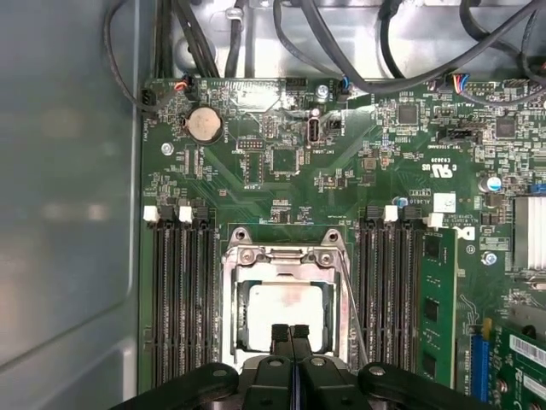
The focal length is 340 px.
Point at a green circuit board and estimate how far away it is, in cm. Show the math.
Location: (418, 149)
Edge pixels: (141, 234), (512, 237)
Apparent size = √((512 − 141)² + (237 − 234)²) = 371 px
Real size ≈ 22.3 cm
Distance = focal length × real size / apparent size = 340 × 22.3 / 371 = 20.4 cm
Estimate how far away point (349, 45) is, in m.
0.219
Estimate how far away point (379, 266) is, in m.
0.200
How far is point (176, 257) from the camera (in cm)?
20.4
